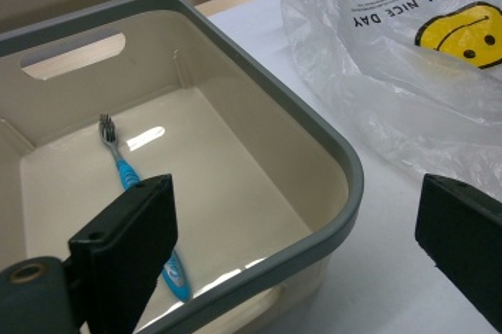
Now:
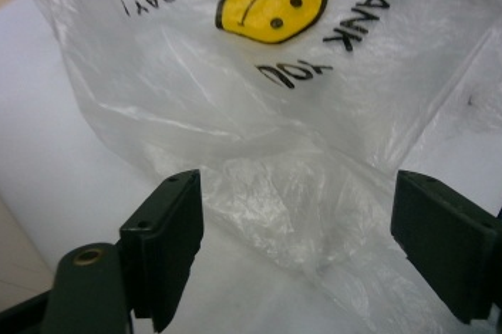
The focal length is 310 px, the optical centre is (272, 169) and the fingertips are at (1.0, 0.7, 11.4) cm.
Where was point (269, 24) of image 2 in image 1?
[462, 54]
